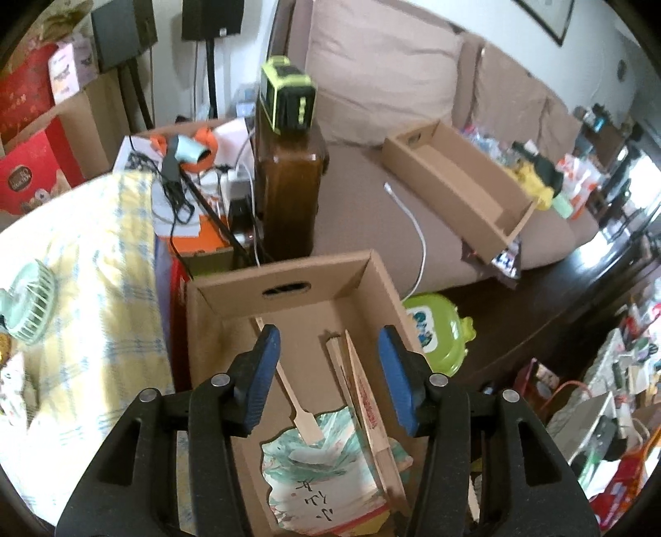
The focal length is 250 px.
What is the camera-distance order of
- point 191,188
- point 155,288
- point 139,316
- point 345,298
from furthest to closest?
point 191,188, point 345,298, point 155,288, point 139,316

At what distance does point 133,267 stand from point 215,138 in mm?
491

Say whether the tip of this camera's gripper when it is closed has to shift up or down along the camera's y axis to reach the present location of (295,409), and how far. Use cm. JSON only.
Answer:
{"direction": "down", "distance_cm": 15.4}

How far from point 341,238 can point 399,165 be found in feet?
0.83

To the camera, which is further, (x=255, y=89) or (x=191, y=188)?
(x=255, y=89)

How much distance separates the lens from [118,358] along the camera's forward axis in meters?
0.13

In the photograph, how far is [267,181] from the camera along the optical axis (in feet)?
1.05

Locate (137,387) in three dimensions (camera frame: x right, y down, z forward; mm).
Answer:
(-136, 86, 128)

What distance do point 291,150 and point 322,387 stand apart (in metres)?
0.32

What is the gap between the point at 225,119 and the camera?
562 millimetres

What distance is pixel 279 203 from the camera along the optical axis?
0.35 m

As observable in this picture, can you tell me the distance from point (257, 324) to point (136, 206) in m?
0.22

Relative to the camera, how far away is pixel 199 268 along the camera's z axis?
0.43 metres

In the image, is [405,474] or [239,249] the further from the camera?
[239,249]

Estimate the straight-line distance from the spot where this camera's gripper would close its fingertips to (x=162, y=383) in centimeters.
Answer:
15.1

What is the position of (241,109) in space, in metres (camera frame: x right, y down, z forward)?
(-0.255, -0.460, 0.615)

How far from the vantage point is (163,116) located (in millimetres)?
705

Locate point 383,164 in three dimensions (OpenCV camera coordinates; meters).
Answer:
(0.139, -0.256, 0.597)

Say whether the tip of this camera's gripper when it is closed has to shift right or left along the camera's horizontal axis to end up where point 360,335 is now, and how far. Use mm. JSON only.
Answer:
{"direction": "right", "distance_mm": 48}

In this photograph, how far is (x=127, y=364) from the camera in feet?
0.43

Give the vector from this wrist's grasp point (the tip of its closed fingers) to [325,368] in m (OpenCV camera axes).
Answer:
(-0.004, 0.109, 0.208)

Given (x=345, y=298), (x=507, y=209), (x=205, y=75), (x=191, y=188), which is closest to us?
(x=345, y=298)

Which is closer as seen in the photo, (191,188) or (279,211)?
(279,211)

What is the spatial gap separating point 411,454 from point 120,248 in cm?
42.0

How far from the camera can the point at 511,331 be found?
2.838 ft

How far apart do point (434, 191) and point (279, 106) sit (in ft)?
1.22

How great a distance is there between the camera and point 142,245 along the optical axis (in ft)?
0.64
